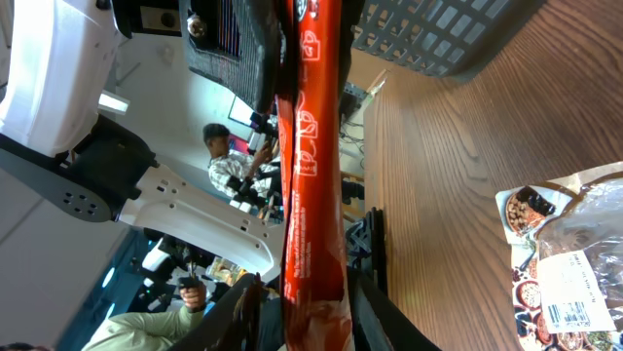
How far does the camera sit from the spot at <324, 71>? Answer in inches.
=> 2.7 in
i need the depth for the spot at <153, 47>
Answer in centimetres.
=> 360.7 cm
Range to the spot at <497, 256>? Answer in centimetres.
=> 30.5 cm
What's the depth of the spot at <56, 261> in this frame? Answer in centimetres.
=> 345.5 cm
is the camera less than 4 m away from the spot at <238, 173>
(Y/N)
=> Y
